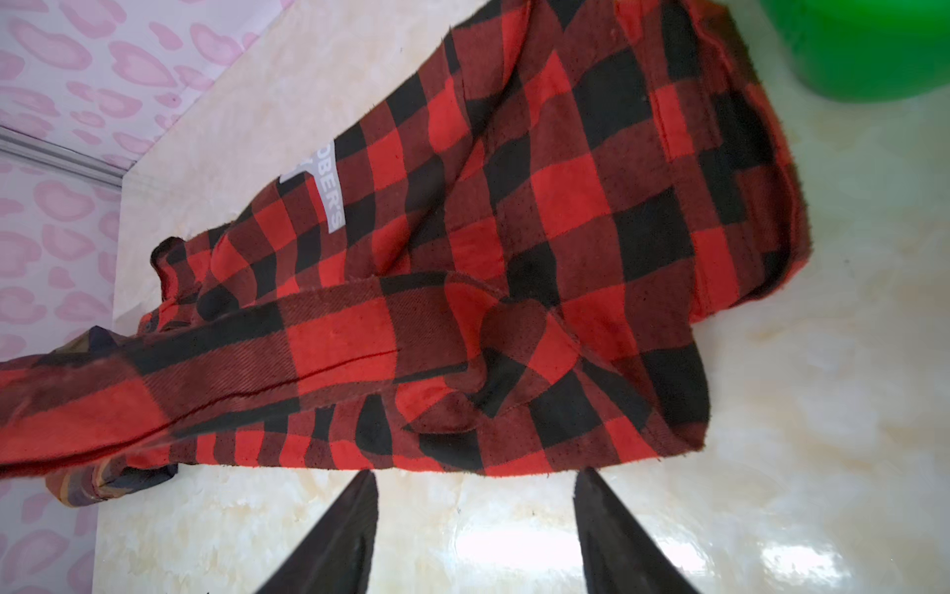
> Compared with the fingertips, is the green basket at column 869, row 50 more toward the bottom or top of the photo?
top
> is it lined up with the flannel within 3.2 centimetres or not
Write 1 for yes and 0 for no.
0
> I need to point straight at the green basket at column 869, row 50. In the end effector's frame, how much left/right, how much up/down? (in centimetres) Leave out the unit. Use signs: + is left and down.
(-14.4, -10.8)
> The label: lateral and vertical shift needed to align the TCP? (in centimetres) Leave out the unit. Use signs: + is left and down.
(13.9, -5.1)
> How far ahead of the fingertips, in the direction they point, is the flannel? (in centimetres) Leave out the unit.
14.4
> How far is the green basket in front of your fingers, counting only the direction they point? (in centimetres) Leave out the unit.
8.1
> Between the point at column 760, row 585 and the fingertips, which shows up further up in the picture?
the fingertips
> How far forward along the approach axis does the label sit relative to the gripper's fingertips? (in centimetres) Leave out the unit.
26.8
